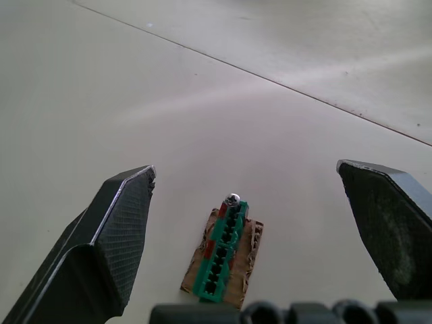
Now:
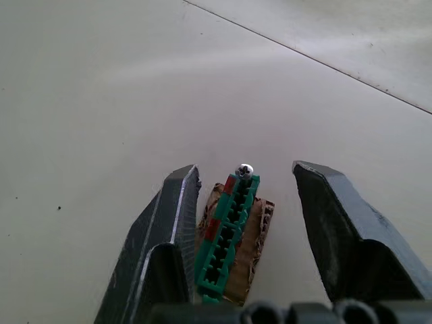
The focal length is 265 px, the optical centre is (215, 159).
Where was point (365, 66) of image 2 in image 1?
[341, 94]
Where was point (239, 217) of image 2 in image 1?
[231, 237]
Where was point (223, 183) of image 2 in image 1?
[218, 209]
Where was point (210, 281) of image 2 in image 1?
[208, 293]
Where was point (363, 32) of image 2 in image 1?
[339, 61]
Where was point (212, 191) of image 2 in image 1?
[210, 216]
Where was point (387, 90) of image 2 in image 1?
[361, 114]
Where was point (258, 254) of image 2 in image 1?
[250, 268]
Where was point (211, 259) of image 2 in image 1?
[209, 274]
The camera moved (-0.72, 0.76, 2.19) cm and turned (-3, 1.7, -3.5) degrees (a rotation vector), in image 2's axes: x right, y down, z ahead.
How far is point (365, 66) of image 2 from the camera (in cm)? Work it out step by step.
Match in image 1: (341, 94)
Lens distortion: small
With the camera's turn undone = (341, 94) rotated by (3, -1.7, 3.5) degrees = (337, 88)
Shift in x = 337 - 365 = -28 px
Pixels from centre = 337 - 215 = 122 px
Depth = (focal length * move right - pixels from centre * move ahead) / shift = (265 * (-0.72) - 122 * 2.19) / (-28) = (-190.8 - 267.18) / (-28) = -457.98 / (-28) = 16.4 cm
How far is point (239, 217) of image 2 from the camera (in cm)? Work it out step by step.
Match in image 1: (231, 237)
Lens distortion: small
With the camera's turn undone = (231, 237) rotated by (3, -1.7, 3.5) degrees = (219, 223)
Shift in x = 219 - 239 = -20 px
Pixels from centre = 219 - 215 = 4 px
Depth = (focal length * move right - pixels from centre * move ahead) / shift = (265 * (-0.72) - 4 * 2.19) / (-20) = (-190.8 - 8.76) / (-20) = -199.56 / (-20) = 10.0 cm
